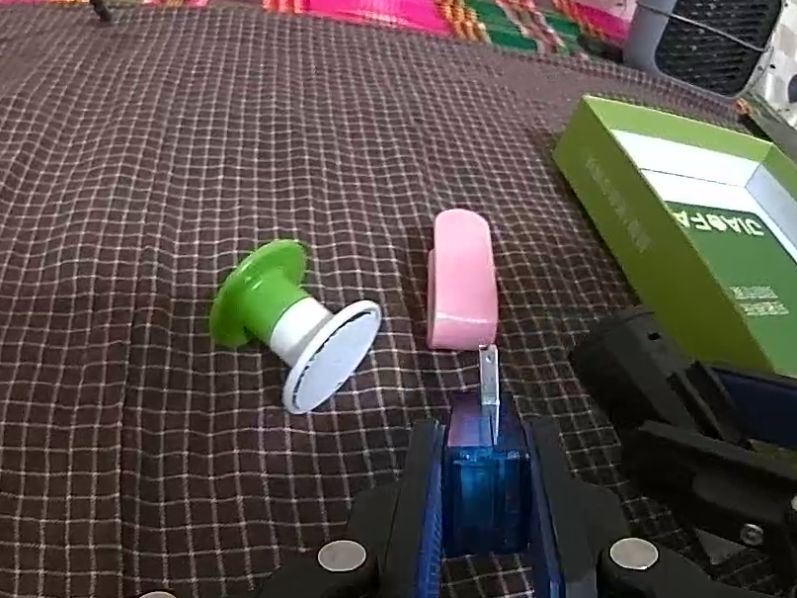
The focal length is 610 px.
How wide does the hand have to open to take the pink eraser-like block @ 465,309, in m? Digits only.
0.019
